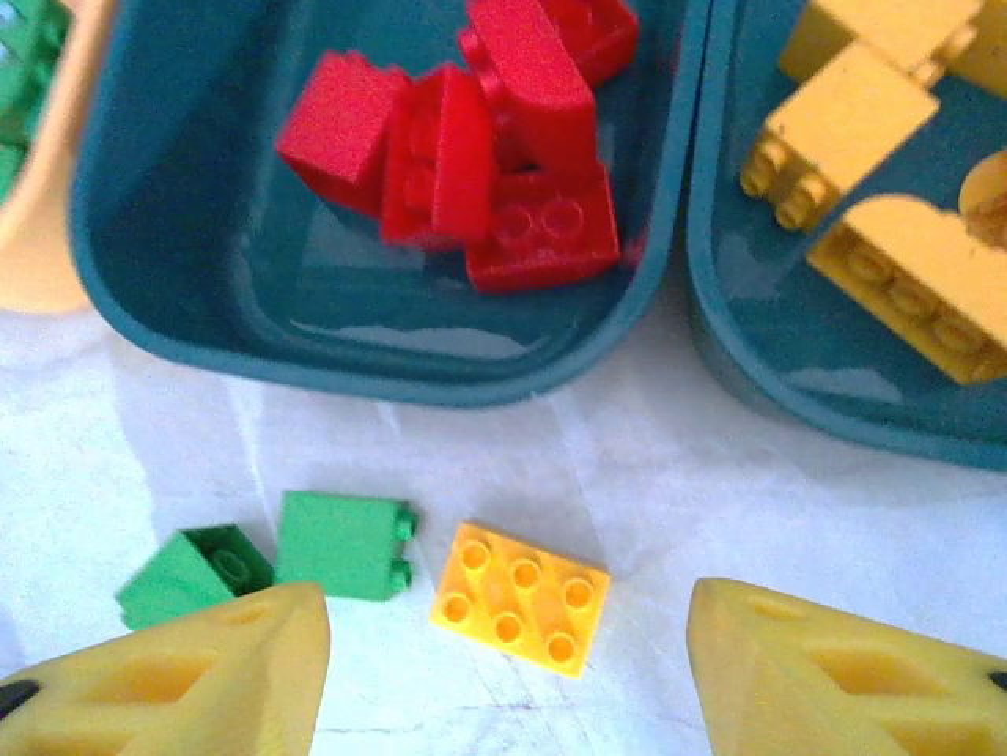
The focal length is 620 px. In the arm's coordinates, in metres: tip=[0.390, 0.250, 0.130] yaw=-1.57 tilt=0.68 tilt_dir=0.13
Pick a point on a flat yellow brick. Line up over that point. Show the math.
Flat yellow brick: pixel (520, 596)
Spot straight below the gripper: (537, 565)
Gap right in the image ≈ -0.005 m
Gap up in the image ≈ -0.008 m
Image right, in the arm's axes = (cos(yaw), sin(yaw)) = (cos(-1.57), sin(-1.57)) = (0.001, -1.000)
Image up, in the arm's axes = (-sin(yaw), cos(yaw)) = (1.000, 0.001)
Move = gap right * image right + gap up * image up = -0.005 * (0.001, -1.000) + (-0.008) * (1.000, 0.001) = (-0.008, 0.005) m
New position = tip + move = (0.390, 0.250) + (-0.008, 0.005) = (0.382, 0.255) m
Length of the move = sqrt((-0.008)^2 + 0.005^2) = 0.009 m
Lined up before the move (within 0.02 m)? 0.009 < 0.02, so yes
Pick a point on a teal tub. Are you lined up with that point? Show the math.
Teal tub: pixel (142, 266)
Spot straight below the gripper: (537, 565)
Gap right in the image ≈ -0.113 m
Gap up in the image ≈ 0.088 m
Image right, in the arm's axes = (cos(yaw), sin(yaw)) = (cos(-1.57), sin(-1.57)) = (0.001, -1.000)
Image up, in the arm's axes = (-sin(yaw), cos(yaw)) = (1.000, 0.001)
Move = gap right * image right + gap up * image up = -0.113 * (0.001, -1.000) + 0.088 * (1.000, 0.001) = (0.088, 0.113) m
New position = tip + move = (0.390, 0.250) + (0.088, 0.113) = (0.478, 0.363) m
Length of the move = sqrt(0.088^2 + 0.113^2) = 0.143 m
Lined up (within 0.02 m)? 0.143 >= 0.02, so no
